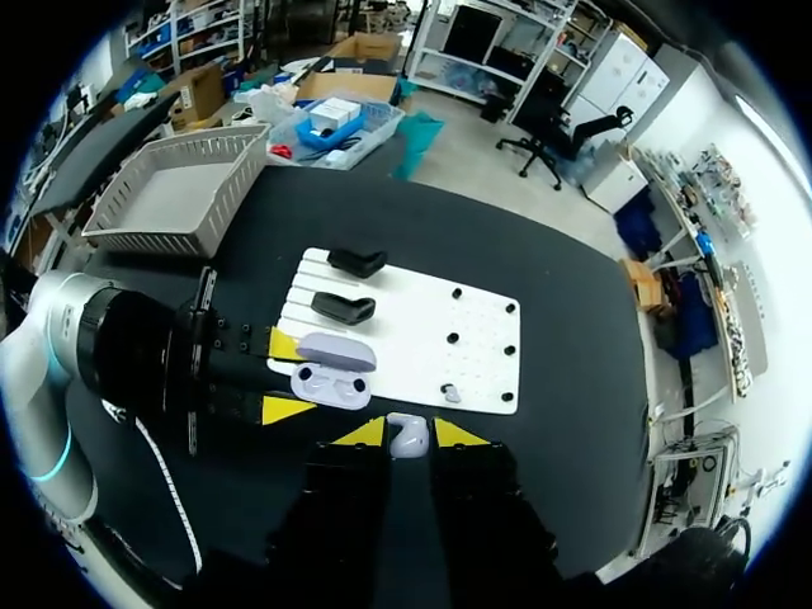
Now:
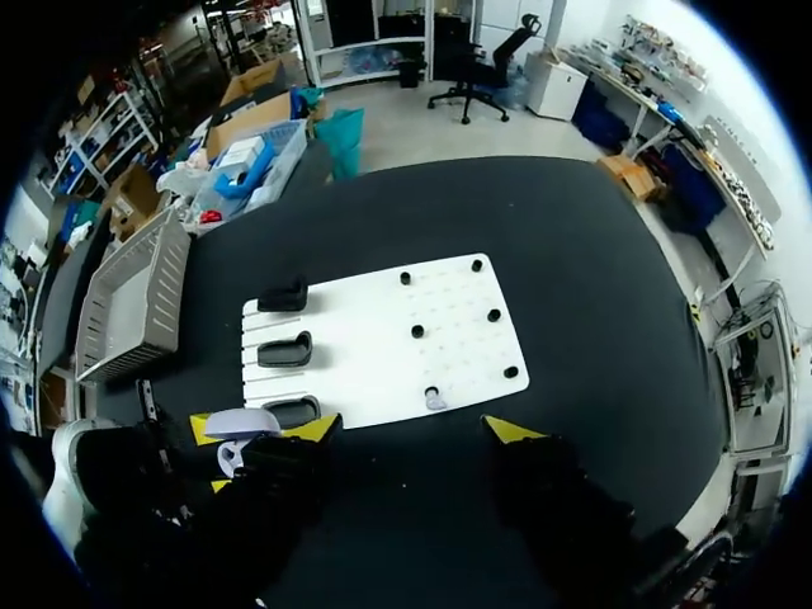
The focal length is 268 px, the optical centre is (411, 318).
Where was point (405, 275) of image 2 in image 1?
[457, 291]
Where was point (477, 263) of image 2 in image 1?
[511, 306]
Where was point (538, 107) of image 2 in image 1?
[591, 190]
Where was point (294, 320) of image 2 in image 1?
[353, 284]
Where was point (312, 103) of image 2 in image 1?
[404, 95]
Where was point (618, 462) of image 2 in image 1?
[557, 503]
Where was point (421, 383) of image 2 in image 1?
[441, 379]
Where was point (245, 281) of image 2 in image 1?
[310, 228]
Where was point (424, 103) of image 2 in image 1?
[494, 141]
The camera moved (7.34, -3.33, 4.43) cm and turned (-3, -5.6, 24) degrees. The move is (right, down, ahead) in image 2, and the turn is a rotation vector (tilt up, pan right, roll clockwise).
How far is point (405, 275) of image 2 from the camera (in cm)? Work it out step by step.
Same point in image 1: (457, 291)
Lens distortion: small
With the camera's turn undone = (457, 291) rotated by (3, 5.6, -24) degrees = (466, 254)
Parallax in x = 466 − 405 = 61 px
Pixels from centre = 466 − 411 = 55 px
Depth = (focal length × move right − pixels from centre × move ahead) ÷ parallax = (268 × 7.34 − 55 × 4.43) ÷ 61 = (1967.12 − 243.65) ÷ 61 = 1723.47 ÷ 61 = 28.3 cm
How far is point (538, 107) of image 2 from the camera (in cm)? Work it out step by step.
Same point in image 1: (591, 190)
Lens distortion: too large to triangulate
Depth by eye ≈ 167.3 cm
